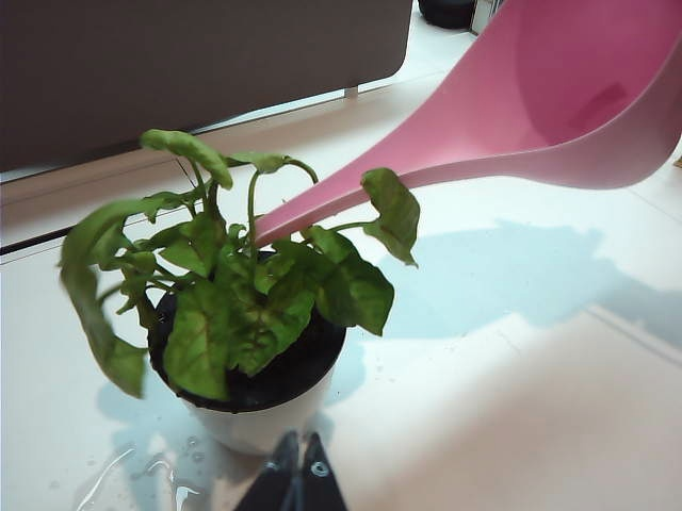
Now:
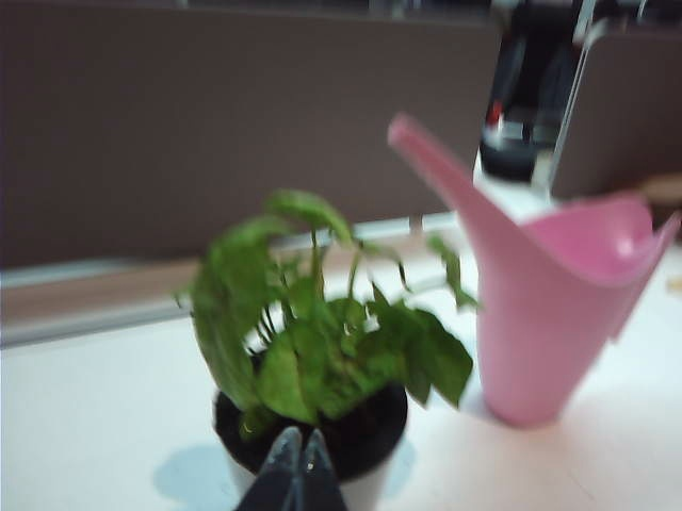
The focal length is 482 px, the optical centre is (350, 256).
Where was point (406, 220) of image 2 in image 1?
[337, 89]
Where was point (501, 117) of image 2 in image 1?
out of view
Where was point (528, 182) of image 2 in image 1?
[468, 28]
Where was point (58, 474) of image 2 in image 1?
out of view
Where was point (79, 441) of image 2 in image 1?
[13, 375]
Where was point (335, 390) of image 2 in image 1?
[250, 340]
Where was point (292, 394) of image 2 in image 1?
[201, 365]
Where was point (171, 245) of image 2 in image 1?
[72, 144]
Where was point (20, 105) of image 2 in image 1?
out of view
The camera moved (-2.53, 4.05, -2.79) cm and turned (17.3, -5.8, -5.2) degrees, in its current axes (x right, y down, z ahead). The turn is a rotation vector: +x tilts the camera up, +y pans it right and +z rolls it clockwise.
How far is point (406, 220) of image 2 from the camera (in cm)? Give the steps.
Match in image 1: (337, 89)
Lens distortion: small
Without the rotation = (337, 89) rotated by (-17.3, 5.8, 5.2) degrees = (394, 242)
Disparity in y = 242 - 220 = 22 px
Pixels from centre = 242 - 256 = -14 px
Depth = (focal length · move down - pixels from centre · move ahead) / disparity = (482 · 4.05 - (-14) · (-2.79)) / 22 = (1952.1 - 39.06) / 22 = 1913.04 / 22 = 87.0 cm
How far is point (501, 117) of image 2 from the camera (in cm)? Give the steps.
Match in image 1: out of view, so can't triangulate
Estimated depth ≈ 153.6 cm
